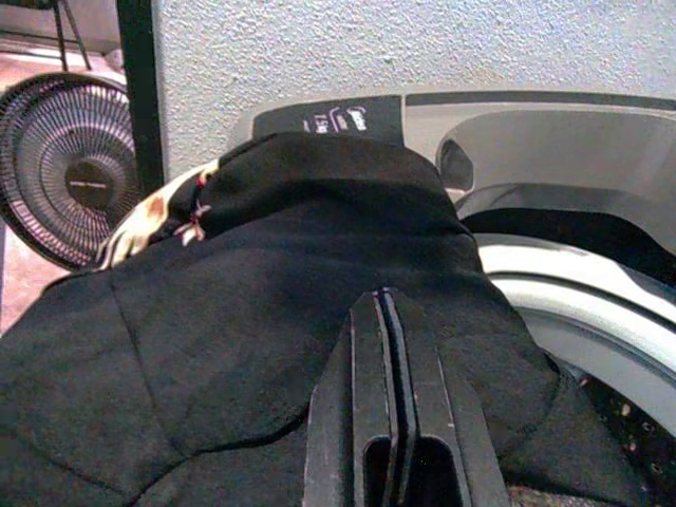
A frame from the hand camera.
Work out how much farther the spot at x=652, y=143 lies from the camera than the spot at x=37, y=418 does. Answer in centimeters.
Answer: Approx. 25.2 cm.
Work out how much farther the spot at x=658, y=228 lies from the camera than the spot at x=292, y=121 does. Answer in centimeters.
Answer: Approx. 9.8 cm.
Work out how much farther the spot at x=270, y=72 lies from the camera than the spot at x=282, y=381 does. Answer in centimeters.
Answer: Approx. 38.7 cm.
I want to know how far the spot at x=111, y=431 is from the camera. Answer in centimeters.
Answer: Approx. 10.3 cm.
